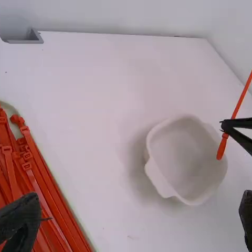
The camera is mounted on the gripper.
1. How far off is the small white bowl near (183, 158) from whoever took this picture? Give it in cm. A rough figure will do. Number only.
40
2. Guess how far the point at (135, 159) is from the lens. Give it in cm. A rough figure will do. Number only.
34
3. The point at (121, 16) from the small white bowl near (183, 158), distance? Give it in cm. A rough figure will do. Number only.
37
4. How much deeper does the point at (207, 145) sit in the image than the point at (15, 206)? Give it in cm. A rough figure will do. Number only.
35
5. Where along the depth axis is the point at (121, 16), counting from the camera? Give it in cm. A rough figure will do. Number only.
50
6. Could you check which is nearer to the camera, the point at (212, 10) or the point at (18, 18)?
point at (18, 18)
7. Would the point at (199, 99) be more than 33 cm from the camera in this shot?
yes
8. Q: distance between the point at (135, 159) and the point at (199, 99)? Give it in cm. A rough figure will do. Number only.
32
